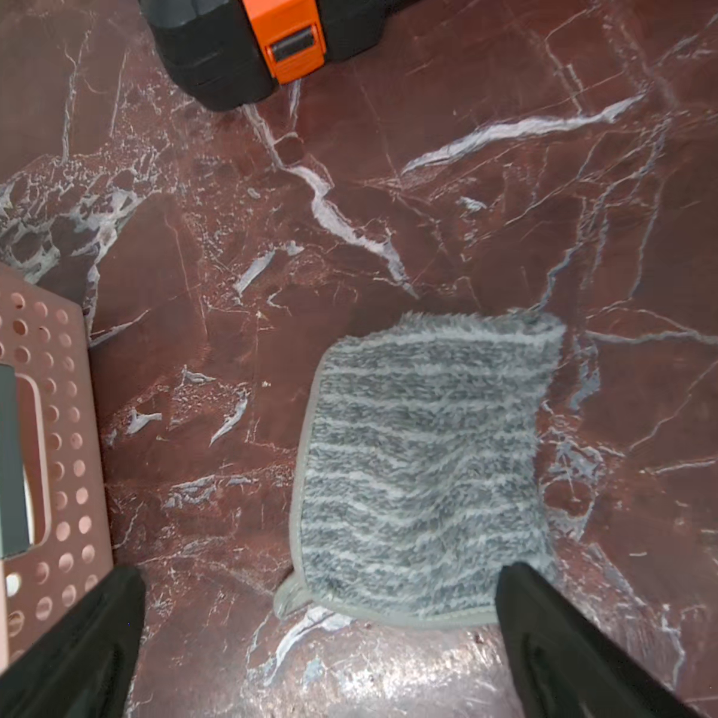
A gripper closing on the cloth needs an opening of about 11.3 cm.
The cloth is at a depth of 17.0 cm.
